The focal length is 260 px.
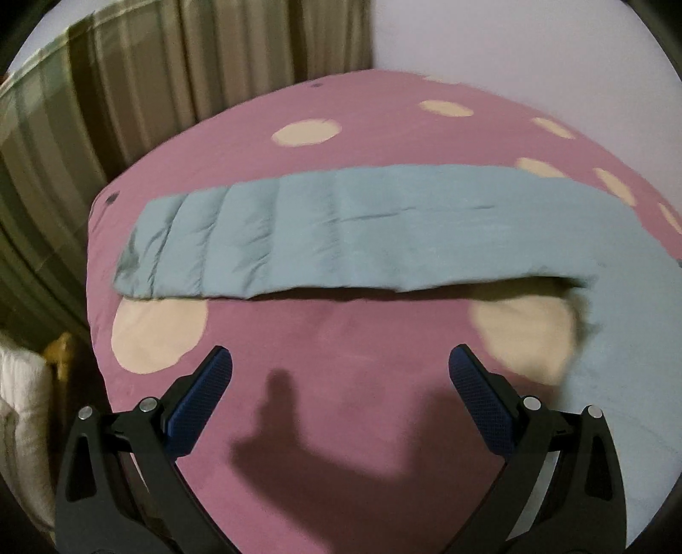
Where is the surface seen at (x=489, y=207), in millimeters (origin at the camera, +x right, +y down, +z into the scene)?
(134, -66, 213)

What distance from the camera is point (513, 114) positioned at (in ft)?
1.52

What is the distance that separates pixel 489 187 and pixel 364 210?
0.14 metres

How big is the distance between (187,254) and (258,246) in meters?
0.07

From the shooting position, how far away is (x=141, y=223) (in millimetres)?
211

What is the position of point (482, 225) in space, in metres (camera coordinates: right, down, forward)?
(0.116, -0.044, 0.197)

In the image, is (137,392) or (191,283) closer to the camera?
(137,392)

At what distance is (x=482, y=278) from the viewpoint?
0.16 m

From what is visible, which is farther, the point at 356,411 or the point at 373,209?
the point at 373,209

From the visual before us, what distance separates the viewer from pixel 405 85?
1.861 ft

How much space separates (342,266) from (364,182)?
0.11 m

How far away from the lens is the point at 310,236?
0.19 metres

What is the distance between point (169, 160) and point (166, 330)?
39.2 cm

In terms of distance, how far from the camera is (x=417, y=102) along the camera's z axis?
461 millimetres

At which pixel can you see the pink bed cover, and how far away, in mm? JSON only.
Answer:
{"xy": [341, 341], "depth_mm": 156}

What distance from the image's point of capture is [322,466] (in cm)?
11.2

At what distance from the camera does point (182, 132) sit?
48.7 cm
